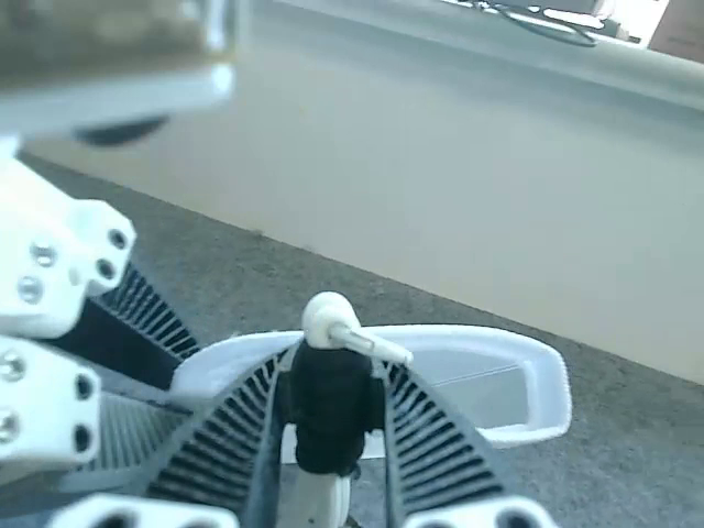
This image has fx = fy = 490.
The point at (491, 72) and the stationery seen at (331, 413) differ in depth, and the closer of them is the stationery seen at (331, 413).
